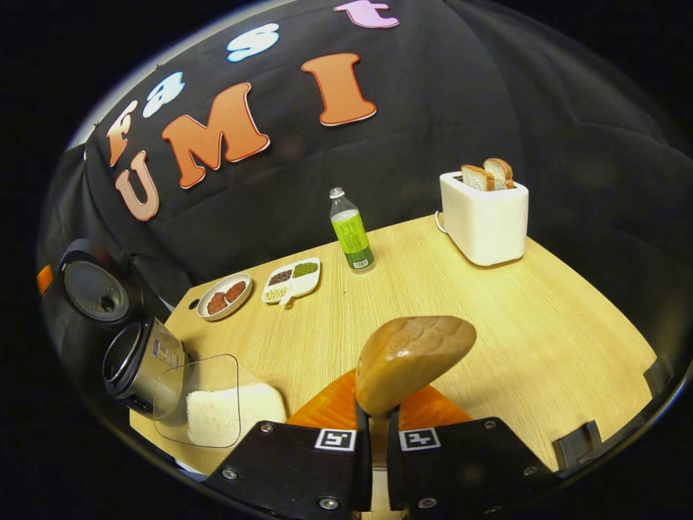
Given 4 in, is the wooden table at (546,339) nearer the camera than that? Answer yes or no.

No

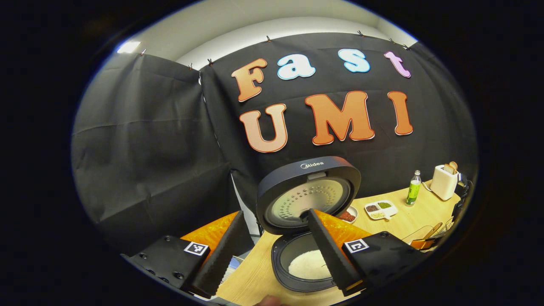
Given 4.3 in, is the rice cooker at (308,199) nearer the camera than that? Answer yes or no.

No

